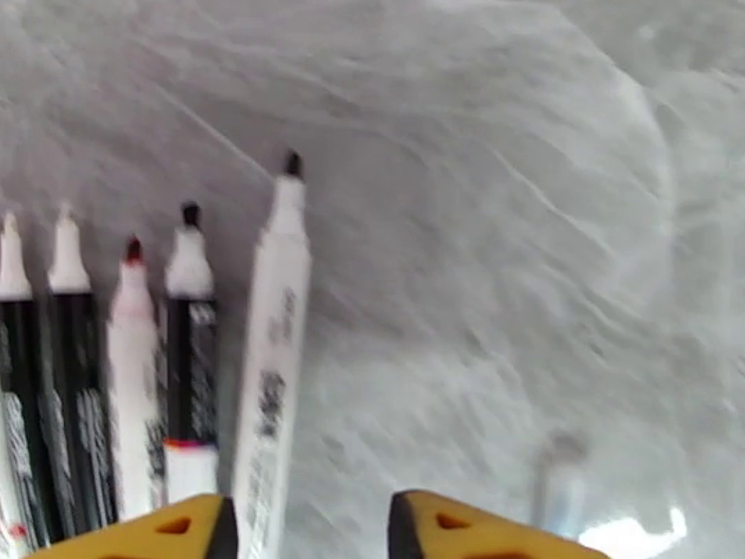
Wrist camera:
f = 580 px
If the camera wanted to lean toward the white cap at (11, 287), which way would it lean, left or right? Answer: left
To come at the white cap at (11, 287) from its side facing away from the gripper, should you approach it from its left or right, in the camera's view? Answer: left
